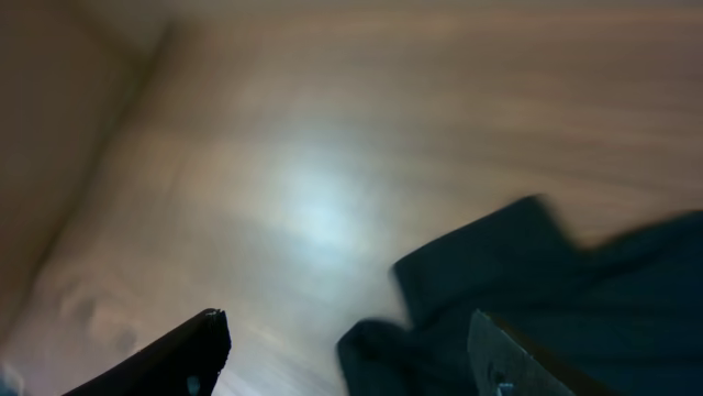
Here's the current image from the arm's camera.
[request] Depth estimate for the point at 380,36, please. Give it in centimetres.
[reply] Approx. 56.4 centimetres
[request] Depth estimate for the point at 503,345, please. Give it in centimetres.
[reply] Approx. 7.6 centimetres
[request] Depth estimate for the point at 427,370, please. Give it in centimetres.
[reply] Approx. 38.3 centimetres
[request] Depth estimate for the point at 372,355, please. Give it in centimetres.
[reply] Approx. 40.8 centimetres
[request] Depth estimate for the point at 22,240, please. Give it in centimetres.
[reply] Approx. 68.4 centimetres
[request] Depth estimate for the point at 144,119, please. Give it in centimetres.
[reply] Approx. 73.8 centimetres
